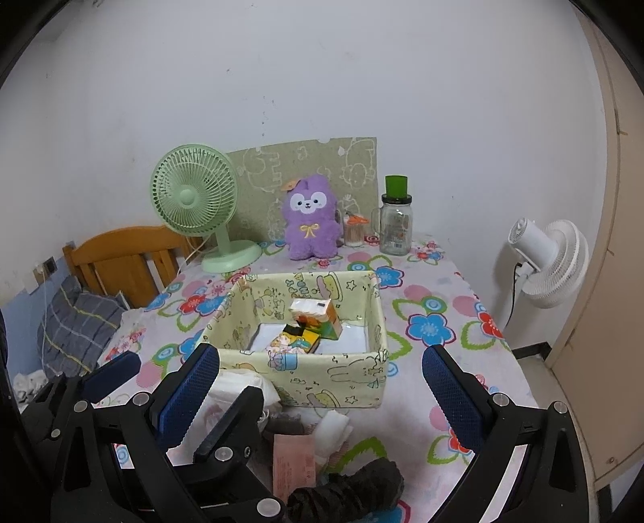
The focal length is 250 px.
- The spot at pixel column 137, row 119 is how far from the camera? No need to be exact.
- 53 cm.
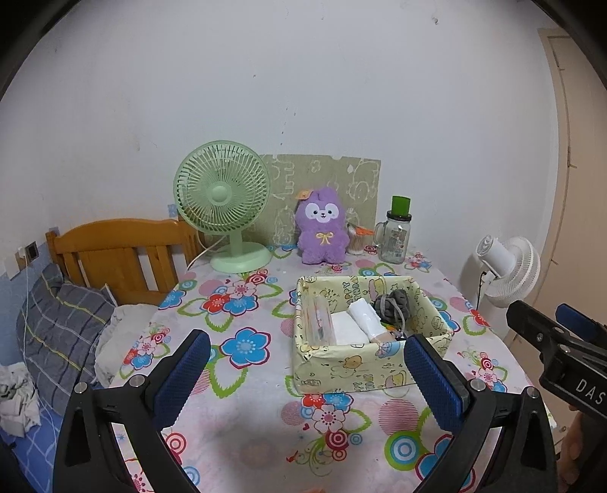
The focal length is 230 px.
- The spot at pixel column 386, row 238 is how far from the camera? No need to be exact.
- 62 cm.
